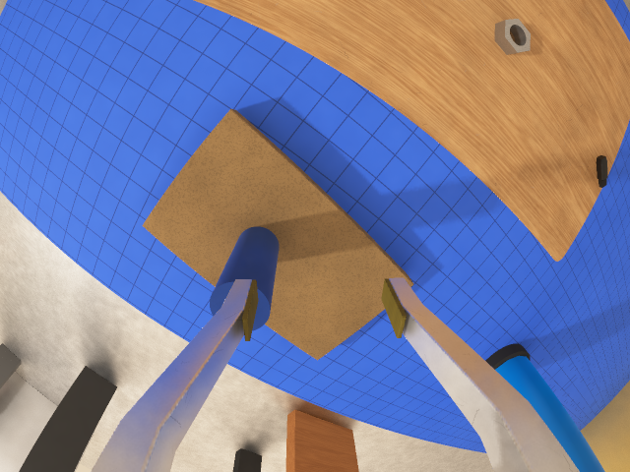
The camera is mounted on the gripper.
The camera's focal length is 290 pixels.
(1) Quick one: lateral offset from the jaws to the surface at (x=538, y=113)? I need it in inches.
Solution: From here, 9.0 inches to the right.
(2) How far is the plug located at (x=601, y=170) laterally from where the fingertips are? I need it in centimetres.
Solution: Maybe 35.6 centimetres to the right.
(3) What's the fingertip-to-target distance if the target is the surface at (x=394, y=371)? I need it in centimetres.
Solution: approx 25.1 centimetres
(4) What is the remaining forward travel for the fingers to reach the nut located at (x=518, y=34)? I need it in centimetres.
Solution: I'd say 11.5 centimetres.
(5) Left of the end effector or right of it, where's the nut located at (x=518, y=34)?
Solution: Right.
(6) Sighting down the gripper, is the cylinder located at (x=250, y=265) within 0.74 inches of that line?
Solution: no
